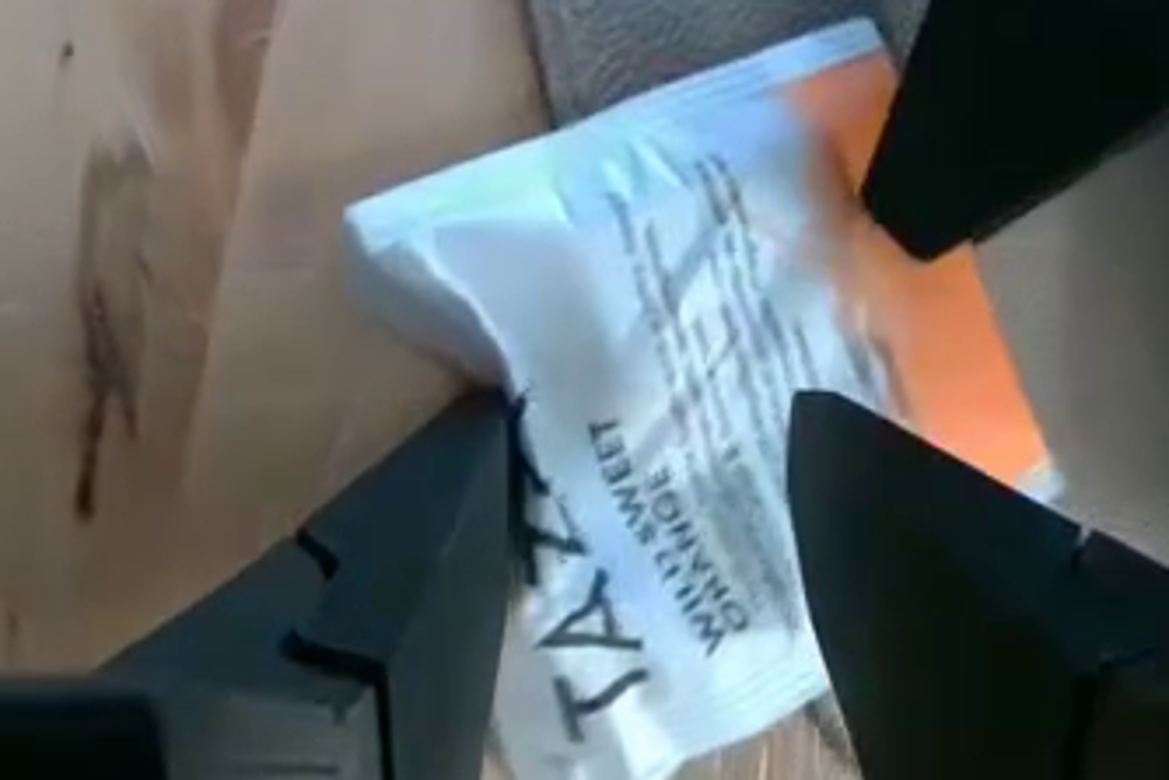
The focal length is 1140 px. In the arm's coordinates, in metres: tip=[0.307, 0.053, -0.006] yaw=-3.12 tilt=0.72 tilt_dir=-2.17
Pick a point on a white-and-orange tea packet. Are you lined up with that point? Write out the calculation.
White-and-orange tea packet: at (698, 365)
Where the gripper would land if lowered straight down: (653, 432)
Gap right in the picture ≈ 0.004 m
Gap up in the picture ≈ 0.007 m
Picture right, in the arm's axes = (cos(yaw), sin(yaw)) = (cos(-3.12), sin(-3.12)) = (-1.000, -0.022)
Picture up, in the arm's axes = (-sin(yaw), cos(yaw)) = (0.022, -1.000)
Move = gap right * picture right + gap up * picture up = 0.004 * (-1.000, -0.022) + 0.007 * (0.022, -1.000) = (-0.004, -0.007) m
Goal = tip + move = (0.307, 0.053) + (-0.004, -0.007) = (0.303, 0.046) m
Distance to move = sqrt((-0.004)^2 + (-0.007)^2) = 0.008 m
Lined up (within 0.02 m)? 0.008 < 0.02, so yes
